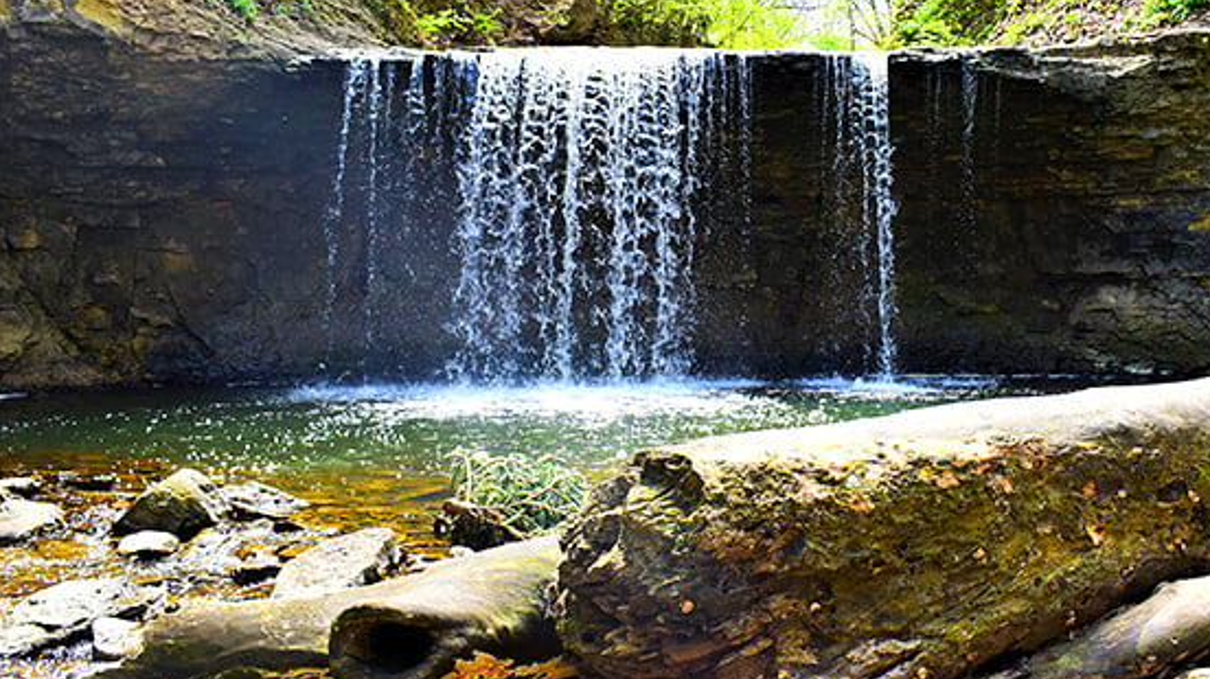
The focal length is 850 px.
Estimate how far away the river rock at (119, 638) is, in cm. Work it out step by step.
Edge pixels: (92, 638), (141, 638)
True size ≈ 17.0 cm
Apparent size = 141 - 92 = 49 px
Depth = focal length * true size / apparent size = 850 * 17.0 / 49 = 294.9 cm
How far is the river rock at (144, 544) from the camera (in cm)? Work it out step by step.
Edge pixels: (117, 544), (179, 544)
True size ≈ 28.6 cm
Apparent size = 179 - 117 = 62 px
Depth = focal length * true size / apparent size = 850 * 28.6 / 62 = 392.1 cm
